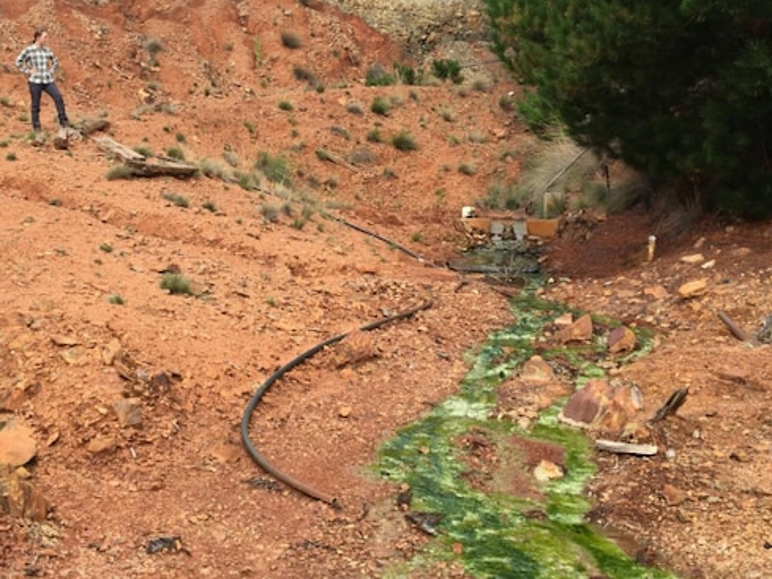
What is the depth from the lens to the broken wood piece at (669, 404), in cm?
806.2
